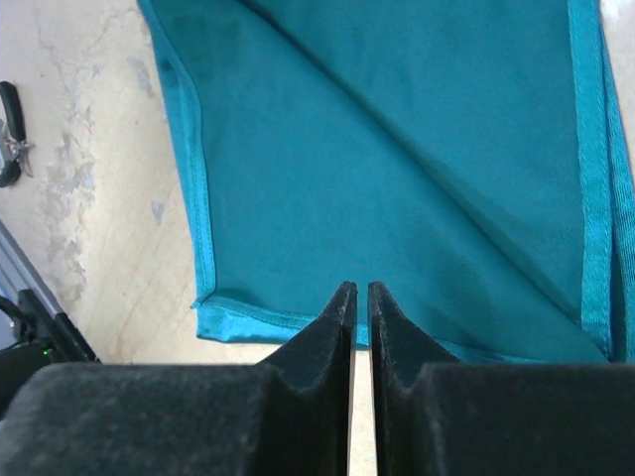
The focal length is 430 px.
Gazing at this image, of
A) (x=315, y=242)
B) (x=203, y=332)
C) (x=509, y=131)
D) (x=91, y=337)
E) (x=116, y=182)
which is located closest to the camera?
(x=509, y=131)

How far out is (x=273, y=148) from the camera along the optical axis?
0.765 ft

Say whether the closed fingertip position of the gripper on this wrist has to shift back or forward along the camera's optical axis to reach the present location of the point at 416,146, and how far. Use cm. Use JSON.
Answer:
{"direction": "forward", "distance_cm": 3.0}

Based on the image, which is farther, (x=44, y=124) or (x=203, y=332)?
(x=44, y=124)

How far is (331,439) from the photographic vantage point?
62 millimetres

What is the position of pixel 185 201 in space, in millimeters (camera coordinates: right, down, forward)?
(-83, -23, 286)

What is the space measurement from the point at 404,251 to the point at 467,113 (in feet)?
0.205

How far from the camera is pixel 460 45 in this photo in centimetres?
16.2

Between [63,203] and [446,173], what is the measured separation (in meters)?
0.387

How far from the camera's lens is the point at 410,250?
18.3cm

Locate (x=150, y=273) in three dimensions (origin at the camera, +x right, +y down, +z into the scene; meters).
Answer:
(-0.125, 0.027, 0.340)

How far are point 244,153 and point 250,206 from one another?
0.098ft

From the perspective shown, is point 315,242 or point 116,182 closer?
point 315,242

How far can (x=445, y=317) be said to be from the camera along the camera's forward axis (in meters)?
0.174

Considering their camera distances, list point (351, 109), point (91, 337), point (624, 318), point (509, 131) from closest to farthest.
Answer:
1. point (624, 318)
2. point (509, 131)
3. point (351, 109)
4. point (91, 337)

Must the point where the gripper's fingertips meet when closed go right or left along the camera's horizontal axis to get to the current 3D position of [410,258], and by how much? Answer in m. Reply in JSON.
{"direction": "right", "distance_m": 0.025}

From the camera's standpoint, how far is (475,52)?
158mm

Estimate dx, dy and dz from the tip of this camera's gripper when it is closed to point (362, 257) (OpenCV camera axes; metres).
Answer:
(0.006, -0.009, 0.053)

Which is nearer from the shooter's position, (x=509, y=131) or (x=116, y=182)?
(x=509, y=131)

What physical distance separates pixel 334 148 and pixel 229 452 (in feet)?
0.609

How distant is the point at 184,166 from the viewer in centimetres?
28.2

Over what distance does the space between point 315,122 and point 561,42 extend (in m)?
0.112

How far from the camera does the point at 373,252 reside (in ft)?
0.647

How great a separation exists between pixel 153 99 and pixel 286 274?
16.8 cm

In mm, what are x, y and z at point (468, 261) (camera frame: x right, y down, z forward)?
(60, 9, 165)

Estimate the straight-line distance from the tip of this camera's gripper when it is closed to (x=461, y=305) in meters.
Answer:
0.049

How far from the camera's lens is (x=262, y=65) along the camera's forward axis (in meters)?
0.231
